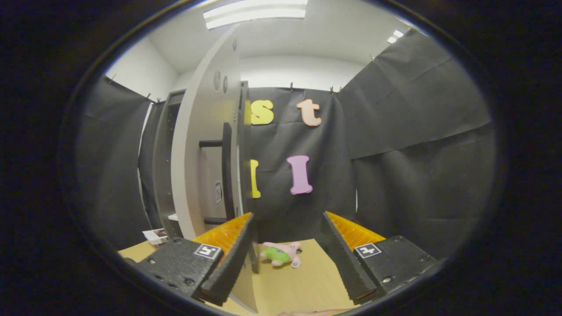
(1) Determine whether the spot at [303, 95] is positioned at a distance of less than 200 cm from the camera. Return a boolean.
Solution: True
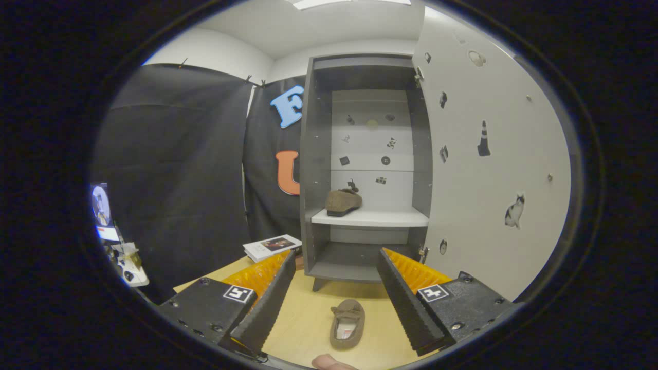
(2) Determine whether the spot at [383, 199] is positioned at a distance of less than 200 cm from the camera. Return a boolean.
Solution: True
